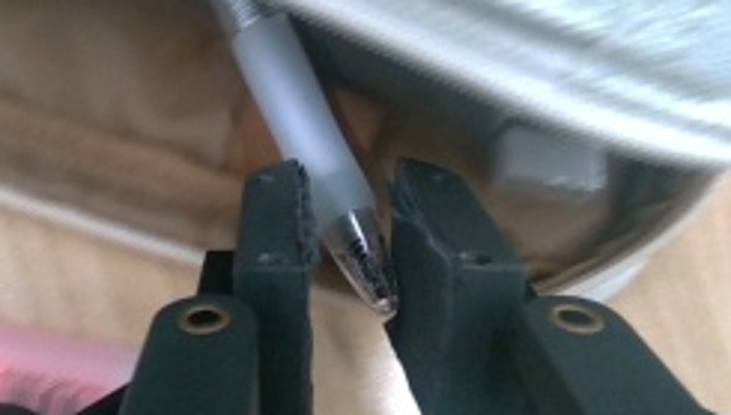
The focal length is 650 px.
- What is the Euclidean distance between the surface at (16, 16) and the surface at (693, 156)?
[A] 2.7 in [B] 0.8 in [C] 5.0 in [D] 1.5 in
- C
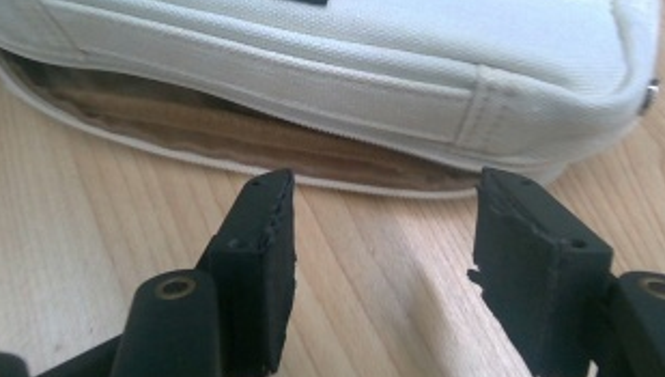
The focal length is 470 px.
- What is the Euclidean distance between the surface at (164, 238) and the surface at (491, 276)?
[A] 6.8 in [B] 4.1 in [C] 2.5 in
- B
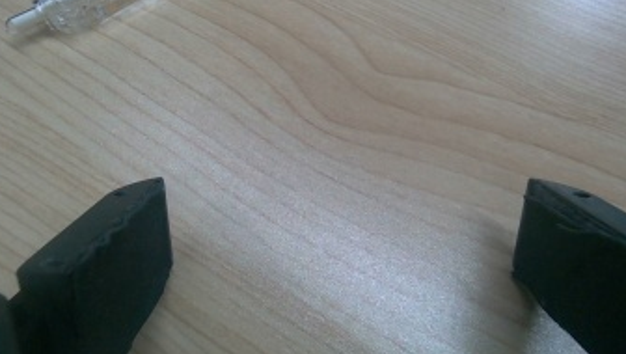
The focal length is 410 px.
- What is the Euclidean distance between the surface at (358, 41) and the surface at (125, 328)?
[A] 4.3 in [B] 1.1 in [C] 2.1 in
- A
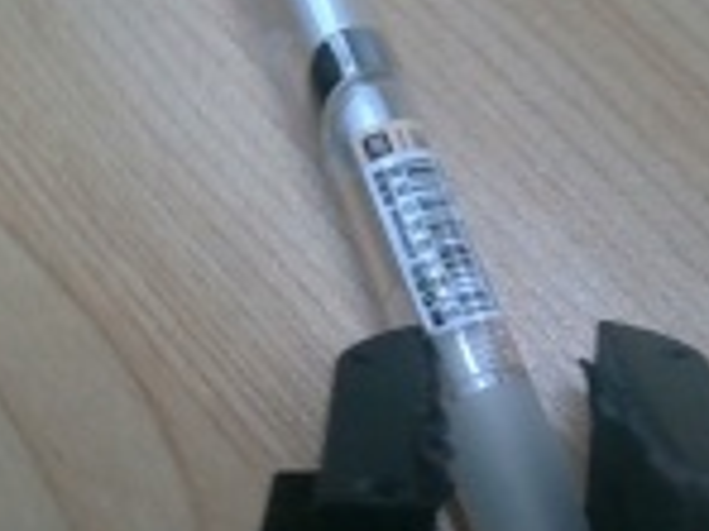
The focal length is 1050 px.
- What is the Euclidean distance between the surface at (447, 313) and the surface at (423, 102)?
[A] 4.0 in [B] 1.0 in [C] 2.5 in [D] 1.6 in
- D
